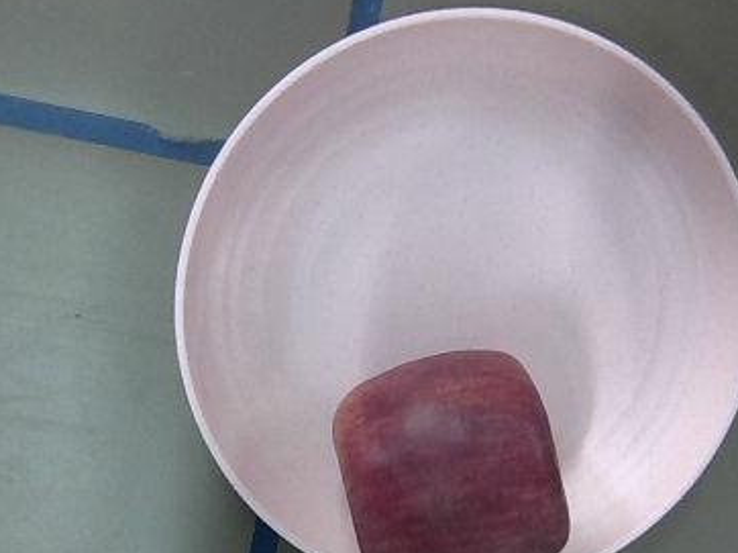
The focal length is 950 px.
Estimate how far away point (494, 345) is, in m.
0.347
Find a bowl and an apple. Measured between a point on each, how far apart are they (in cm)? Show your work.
Bowl: at (473, 174), depth ~ 33.1 cm
Apple: at (447, 454), depth ~ 28.3 cm
Difference in the image plane ~ 9.5 cm
Depth difference = 33.1 - 28.3 = 4.8 cm
Straight-line distance = sqrt(difference in the image plane**2 + depth difference**2) = sqrt(9.5**2 + 4.8**2) = 10.6 cm
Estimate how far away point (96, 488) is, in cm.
35.0
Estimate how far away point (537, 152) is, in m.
0.331
